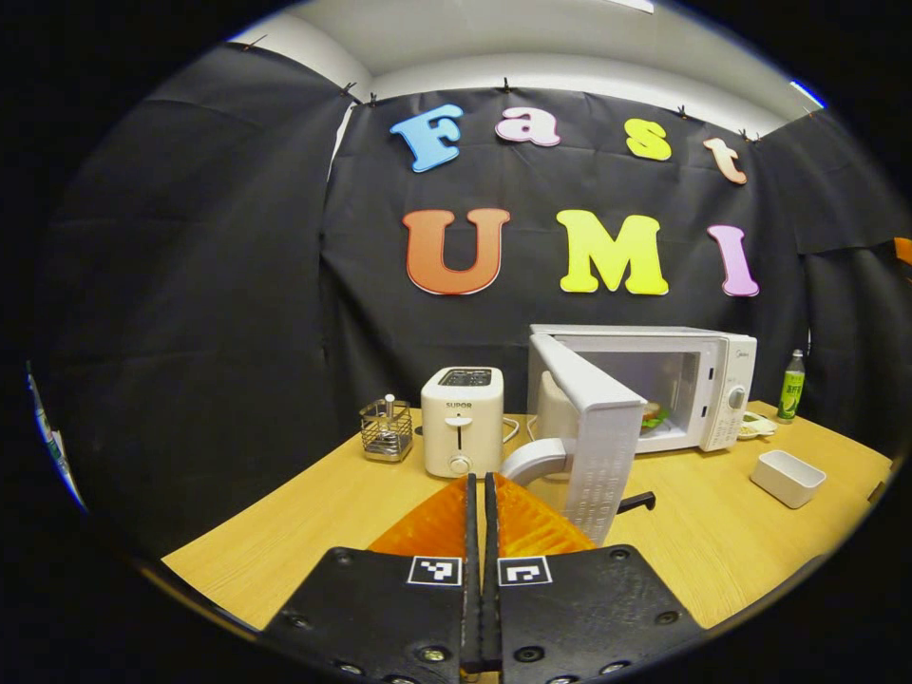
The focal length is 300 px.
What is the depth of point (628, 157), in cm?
76.9
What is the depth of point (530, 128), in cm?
77.9
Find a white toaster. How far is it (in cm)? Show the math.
Location: (463, 390)
Edges: (423, 422), (502, 422)
Size in pixels = 502 - 423 = 79 px
Real size ~ 10.9 cm
Distance = focal length * real size / size in pixels = 300 * 10.9 / 79 = 41.4 cm
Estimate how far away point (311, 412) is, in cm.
73.9
